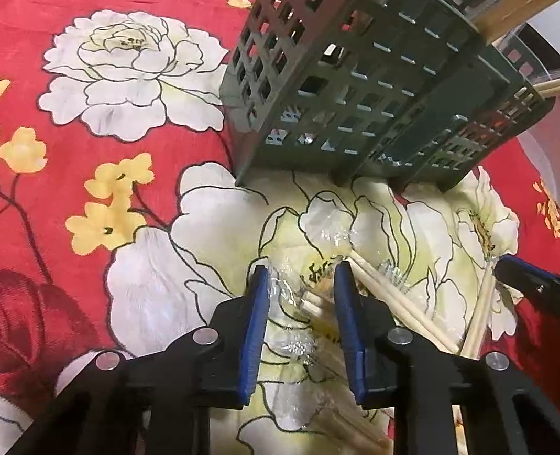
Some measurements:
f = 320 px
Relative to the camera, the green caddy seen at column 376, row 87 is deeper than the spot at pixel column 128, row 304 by 0.8 in.
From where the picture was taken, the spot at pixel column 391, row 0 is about 3.0 in away.
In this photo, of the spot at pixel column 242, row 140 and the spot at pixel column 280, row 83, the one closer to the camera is the spot at pixel column 280, row 83.
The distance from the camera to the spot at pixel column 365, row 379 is 2.6 in.
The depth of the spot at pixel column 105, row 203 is 4.2 in.
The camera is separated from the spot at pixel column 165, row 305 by 3.9 in.
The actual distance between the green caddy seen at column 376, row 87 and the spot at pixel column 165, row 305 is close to 4.3 in.
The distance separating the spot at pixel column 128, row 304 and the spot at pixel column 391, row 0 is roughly 4.9 in.
